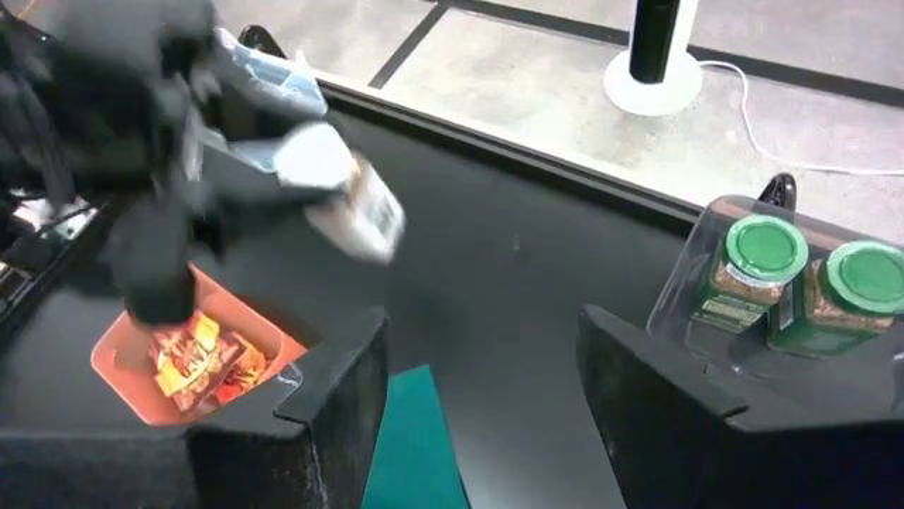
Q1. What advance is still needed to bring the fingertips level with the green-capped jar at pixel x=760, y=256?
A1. That'd be 16.6 centimetres.

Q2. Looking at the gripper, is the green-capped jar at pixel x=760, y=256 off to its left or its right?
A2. Right, as far as I can tell.

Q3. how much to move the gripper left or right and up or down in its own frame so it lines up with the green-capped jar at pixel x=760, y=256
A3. Move 18.0 centimetres right and 4.5 centimetres down.

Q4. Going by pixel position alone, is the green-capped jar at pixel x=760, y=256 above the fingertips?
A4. Yes.

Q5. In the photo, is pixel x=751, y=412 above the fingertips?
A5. No.

